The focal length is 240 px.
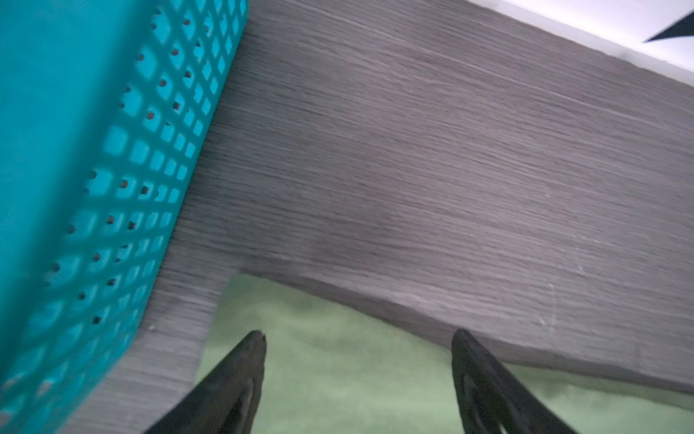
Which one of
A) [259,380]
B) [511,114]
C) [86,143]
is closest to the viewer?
[86,143]

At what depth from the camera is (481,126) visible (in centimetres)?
15.9

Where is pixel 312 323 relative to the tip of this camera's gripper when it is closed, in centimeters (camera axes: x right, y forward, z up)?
(-2.0, 3.6, -0.6)

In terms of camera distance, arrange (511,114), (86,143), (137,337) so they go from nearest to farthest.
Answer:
(86,143) → (137,337) → (511,114)

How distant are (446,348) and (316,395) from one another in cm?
7.7

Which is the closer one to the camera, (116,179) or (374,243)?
(116,179)

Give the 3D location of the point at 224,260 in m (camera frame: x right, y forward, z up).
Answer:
(-0.067, 0.130, -0.025)

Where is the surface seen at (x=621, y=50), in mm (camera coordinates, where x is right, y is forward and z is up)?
(208, 184, 115)

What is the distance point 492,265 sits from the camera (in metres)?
0.150

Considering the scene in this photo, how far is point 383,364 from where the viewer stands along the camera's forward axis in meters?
0.135

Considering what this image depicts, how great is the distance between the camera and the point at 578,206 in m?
0.162

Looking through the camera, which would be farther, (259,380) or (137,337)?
(137,337)

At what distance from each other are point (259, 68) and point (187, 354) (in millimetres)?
152

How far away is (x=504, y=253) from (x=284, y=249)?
0.134m

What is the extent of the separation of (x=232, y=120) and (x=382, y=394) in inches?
6.54

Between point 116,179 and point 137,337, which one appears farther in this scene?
point 137,337

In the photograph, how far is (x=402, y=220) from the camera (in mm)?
145

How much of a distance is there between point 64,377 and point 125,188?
63 mm

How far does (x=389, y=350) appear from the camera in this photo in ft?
0.447

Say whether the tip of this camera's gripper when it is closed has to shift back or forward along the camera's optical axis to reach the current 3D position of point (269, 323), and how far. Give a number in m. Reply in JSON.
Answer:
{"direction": "forward", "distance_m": 0.032}

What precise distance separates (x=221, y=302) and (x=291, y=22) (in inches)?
6.21

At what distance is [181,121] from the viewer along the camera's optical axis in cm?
10.2

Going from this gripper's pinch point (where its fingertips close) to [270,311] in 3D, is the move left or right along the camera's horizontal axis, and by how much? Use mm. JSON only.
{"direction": "left", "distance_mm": 41}

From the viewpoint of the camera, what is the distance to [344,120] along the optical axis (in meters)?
0.147

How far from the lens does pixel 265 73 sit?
0.471ft

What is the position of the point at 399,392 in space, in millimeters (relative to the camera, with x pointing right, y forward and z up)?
(28, 135, -94)

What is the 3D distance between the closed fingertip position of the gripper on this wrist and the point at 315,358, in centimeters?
4.7
